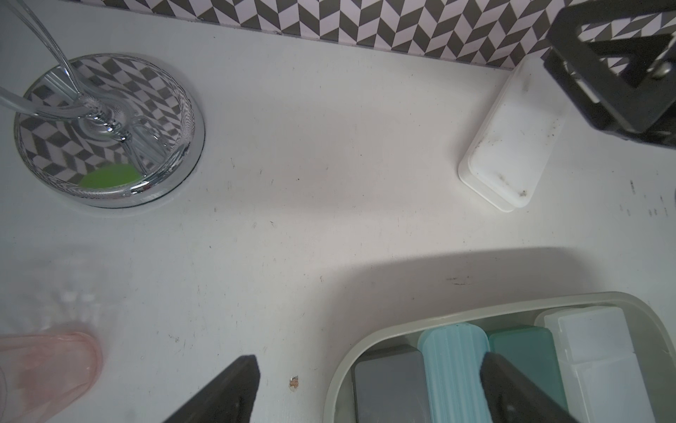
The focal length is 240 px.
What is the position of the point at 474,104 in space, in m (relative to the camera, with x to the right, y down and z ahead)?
(0.177, -0.153, 0.336)

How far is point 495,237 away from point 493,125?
13.1 cm

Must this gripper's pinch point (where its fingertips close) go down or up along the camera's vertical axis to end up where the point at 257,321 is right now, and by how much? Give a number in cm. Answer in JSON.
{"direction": "down", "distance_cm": 4.4}

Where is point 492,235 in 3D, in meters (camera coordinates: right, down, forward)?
(0.179, 0.018, 0.297)

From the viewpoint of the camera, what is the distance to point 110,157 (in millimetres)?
227

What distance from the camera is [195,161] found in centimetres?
25.5

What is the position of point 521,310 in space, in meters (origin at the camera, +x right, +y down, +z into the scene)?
(0.154, 0.076, 0.212)

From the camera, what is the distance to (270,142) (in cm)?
27.6

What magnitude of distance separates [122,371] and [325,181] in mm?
250

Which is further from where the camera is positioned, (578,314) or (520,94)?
(520,94)

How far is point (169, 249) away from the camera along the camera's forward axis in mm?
235

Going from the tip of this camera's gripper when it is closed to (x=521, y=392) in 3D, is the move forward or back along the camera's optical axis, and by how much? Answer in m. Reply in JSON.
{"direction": "back", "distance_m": 0.028}

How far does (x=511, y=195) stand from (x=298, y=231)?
9.92 inches

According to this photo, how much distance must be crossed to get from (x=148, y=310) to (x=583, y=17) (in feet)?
1.288

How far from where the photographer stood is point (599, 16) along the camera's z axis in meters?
0.140

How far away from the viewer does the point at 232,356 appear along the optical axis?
22.5 cm

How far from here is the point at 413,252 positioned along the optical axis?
275 mm

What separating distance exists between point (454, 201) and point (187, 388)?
0.335 m

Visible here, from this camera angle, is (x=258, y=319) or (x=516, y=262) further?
(x=516, y=262)

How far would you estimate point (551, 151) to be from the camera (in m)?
0.340

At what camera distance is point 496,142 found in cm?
29.2

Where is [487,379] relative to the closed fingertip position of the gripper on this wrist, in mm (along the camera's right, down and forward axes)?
(48, 2, -13)

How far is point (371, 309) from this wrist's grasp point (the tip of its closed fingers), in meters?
0.166

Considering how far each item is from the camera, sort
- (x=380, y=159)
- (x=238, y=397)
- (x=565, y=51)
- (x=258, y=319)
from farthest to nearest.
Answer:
(x=380, y=159), (x=258, y=319), (x=565, y=51), (x=238, y=397)

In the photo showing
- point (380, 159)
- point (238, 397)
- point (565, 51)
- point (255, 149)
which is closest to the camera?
point (238, 397)

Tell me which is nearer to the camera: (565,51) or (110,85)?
(565,51)

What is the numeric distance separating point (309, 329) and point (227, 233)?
126mm
